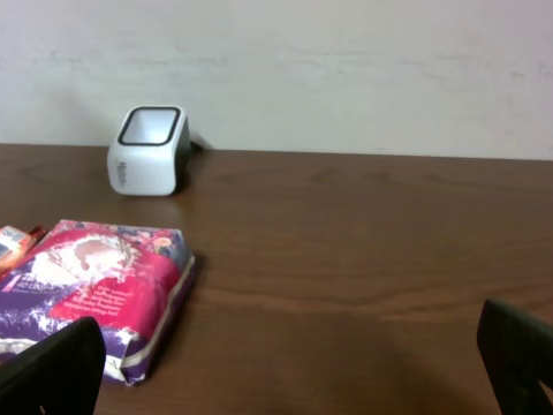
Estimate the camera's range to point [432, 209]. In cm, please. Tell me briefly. It's roughly 46.0 cm from the lens.
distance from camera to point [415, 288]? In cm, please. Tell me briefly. Its depth is about 34.2 cm.
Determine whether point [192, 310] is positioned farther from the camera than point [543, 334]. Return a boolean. true
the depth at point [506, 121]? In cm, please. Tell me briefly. I'd say 55.6 cm.
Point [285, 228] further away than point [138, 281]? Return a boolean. true
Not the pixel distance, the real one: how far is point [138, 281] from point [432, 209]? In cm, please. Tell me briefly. ~35.2 cm
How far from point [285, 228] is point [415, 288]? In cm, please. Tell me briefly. 15.4 cm or so.
